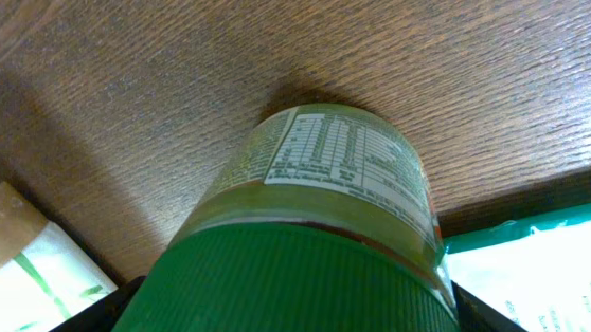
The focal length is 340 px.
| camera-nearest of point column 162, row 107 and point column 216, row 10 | point column 216, row 10 |
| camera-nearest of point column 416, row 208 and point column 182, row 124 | point column 416, row 208 |
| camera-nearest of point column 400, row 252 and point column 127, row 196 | point column 400, row 252 |
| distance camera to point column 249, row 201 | 0.07 metres |
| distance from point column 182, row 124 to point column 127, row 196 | 0.05 metres |
